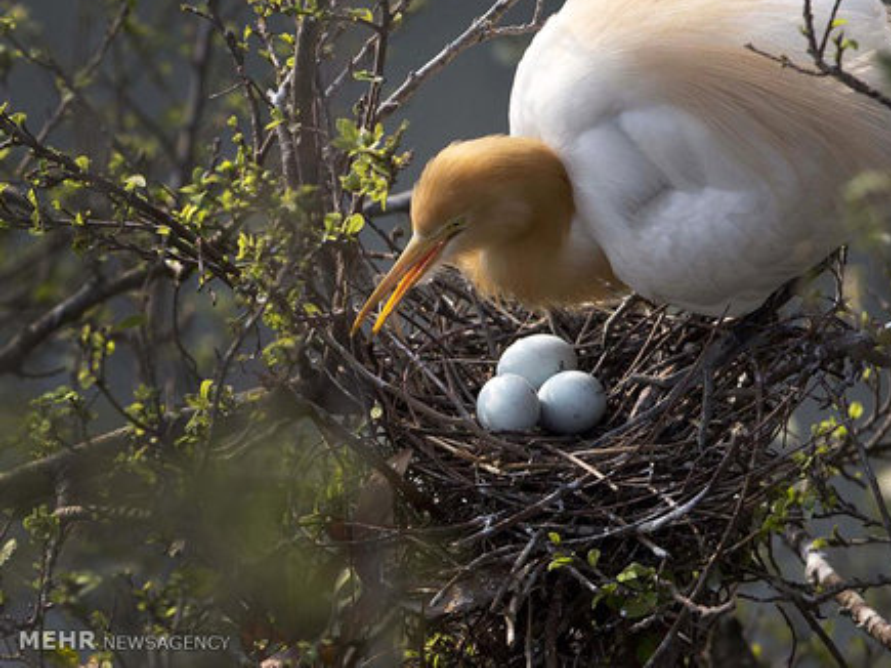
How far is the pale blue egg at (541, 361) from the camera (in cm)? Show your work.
Edge pixels: (497, 375), (564, 339)
True size ≈ 4.0 cm
Size in the image = sqrt((564 - 497)^2 + (375 - 339)^2) = 76 px
Focal length ≈ 9600 px
Distance from the camera = focal length * true size / size in the image = 9600 * 4.0 / 76 = 505.3 cm
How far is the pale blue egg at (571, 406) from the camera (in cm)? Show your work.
Edge pixels: (537, 399), (606, 399)
True size ≈ 3.6 cm
Size in the image = 606 - 537 = 69 px
Distance from the camera = focal length * true size / size in the image = 9600 * 3.6 / 69 = 500.9 cm
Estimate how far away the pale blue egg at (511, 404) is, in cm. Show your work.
Edge pixels: (476, 404), (539, 404)
True size ≈ 3.3 cm
Size in the image = 539 - 476 = 63 px
Distance from the camera = focal length * true size / size in the image = 9600 * 3.3 / 63 = 502.9 cm
